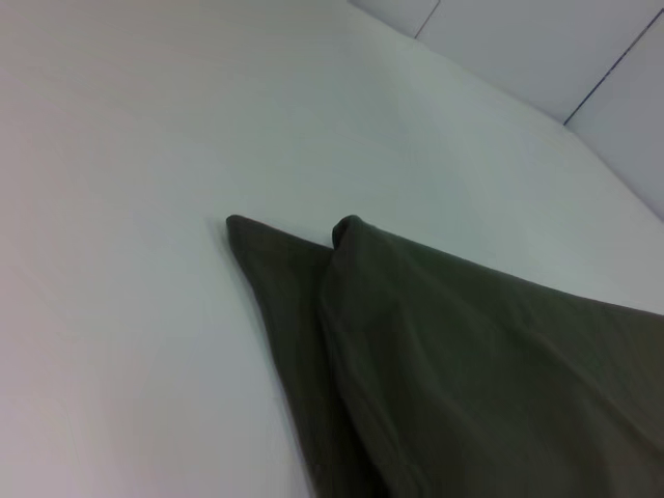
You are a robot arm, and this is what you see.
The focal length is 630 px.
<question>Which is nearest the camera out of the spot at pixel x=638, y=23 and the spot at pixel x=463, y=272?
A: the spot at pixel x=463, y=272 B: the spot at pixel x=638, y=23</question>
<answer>A</answer>
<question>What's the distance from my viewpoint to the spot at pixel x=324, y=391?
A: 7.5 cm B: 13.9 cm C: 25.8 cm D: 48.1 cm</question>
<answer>C</answer>
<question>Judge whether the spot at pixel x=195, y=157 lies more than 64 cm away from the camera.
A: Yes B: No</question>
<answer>B</answer>
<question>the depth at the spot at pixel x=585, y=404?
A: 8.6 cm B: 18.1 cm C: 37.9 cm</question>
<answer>C</answer>
